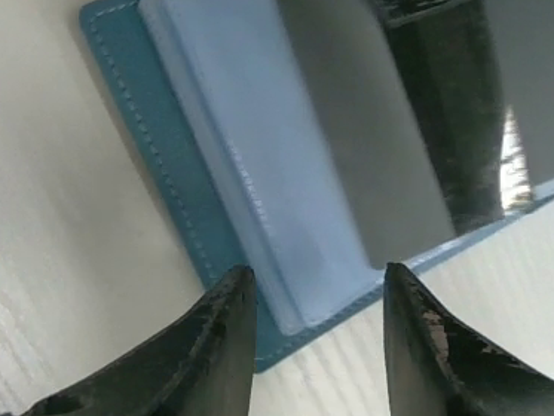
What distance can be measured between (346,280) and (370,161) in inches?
1.31

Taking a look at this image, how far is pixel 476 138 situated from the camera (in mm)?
180

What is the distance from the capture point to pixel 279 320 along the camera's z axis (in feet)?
0.57

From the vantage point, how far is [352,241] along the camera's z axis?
17.5 centimetres

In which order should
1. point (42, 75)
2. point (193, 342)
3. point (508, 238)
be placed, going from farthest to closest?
point (508, 238) → point (42, 75) → point (193, 342)

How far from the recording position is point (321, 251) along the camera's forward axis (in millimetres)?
173

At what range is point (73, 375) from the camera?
0.17 m

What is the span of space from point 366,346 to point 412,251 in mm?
32

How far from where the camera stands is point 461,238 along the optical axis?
0.19 m

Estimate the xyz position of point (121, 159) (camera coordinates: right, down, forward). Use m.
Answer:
(-0.039, -0.012, 0.167)

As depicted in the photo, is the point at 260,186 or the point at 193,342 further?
the point at 260,186

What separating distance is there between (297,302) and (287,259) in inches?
0.48

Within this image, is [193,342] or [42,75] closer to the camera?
[193,342]

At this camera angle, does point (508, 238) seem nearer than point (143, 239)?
No

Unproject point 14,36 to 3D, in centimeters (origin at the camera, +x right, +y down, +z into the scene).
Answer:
(-6.3, -4.2, 15.9)

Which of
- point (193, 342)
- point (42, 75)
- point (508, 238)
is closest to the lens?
point (193, 342)

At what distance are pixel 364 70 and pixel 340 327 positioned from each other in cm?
7.3

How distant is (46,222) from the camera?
0.533ft

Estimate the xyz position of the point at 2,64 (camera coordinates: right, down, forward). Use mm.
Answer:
(-66, -35, 159)

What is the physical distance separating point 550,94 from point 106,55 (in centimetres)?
12.1

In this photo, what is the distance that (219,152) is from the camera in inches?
6.50

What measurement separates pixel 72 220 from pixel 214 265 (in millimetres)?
37

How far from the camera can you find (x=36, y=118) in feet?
0.53
